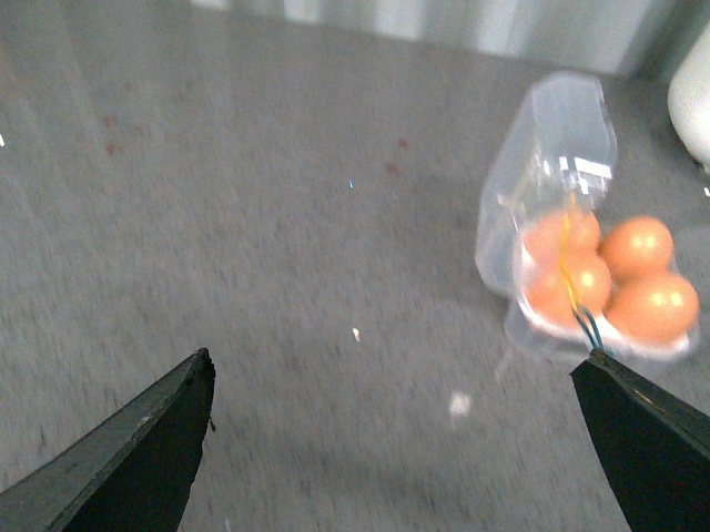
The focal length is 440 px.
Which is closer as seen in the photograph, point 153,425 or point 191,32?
point 153,425

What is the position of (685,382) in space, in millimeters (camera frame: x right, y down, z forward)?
(199, 66, 264)

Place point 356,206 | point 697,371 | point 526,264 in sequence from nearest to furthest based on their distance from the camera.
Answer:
point 526,264 < point 697,371 < point 356,206

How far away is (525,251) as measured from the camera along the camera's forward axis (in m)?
0.234

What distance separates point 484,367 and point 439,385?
31mm

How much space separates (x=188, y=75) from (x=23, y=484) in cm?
54.6

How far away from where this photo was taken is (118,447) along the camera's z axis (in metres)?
0.068

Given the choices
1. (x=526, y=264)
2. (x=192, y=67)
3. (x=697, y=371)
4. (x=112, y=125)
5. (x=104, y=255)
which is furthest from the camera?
(x=192, y=67)

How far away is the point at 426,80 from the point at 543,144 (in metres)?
0.392

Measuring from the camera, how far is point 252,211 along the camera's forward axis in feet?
1.151

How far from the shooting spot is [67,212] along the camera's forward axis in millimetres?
338

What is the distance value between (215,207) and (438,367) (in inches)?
8.35

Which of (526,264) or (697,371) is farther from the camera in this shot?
(697,371)

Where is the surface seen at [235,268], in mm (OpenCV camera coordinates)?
(-82, -3, 307)

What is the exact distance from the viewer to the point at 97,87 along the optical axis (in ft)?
1.588

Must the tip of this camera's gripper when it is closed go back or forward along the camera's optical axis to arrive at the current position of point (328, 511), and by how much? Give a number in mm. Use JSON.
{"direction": "forward", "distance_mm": 103}

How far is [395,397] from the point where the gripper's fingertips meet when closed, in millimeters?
153

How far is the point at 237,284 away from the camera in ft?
0.972

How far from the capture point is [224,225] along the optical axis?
0.336 m

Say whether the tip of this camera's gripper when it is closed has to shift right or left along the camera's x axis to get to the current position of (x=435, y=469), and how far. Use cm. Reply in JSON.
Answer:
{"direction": "right", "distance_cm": 3.2}

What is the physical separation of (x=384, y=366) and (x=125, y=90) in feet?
1.416

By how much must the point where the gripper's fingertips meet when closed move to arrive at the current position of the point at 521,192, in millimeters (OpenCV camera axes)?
(71, -60, 108)

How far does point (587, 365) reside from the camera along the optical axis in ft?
0.319

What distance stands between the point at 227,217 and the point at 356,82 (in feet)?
0.927

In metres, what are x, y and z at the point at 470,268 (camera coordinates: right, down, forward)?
(0.084, -0.003, 0.319)

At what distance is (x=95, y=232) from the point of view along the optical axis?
324 millimetres

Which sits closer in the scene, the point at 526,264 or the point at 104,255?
the point at 526,264
